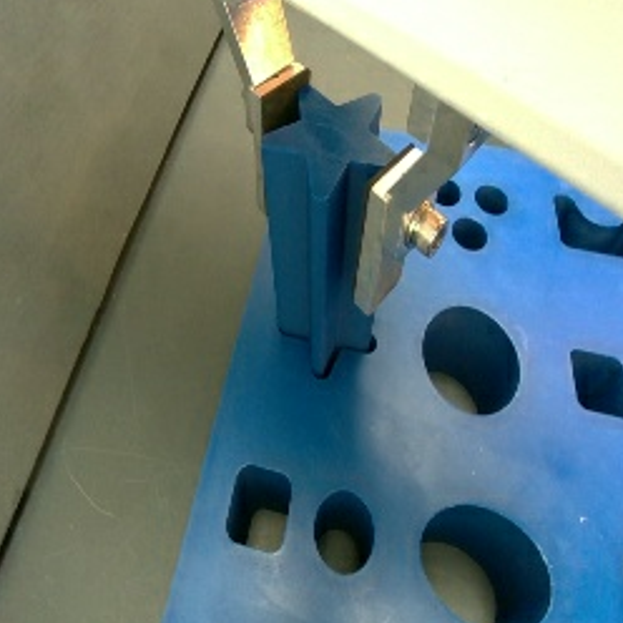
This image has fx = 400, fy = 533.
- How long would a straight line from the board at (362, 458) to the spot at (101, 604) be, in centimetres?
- Around 13.9 centimetres
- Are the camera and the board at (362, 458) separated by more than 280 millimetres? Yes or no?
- No
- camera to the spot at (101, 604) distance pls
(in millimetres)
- Around 185 millimetres
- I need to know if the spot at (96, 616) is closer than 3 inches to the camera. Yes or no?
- No
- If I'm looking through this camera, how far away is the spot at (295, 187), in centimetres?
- Around 13.0 centimetres
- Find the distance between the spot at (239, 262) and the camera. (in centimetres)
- Around 27.7 centimetres
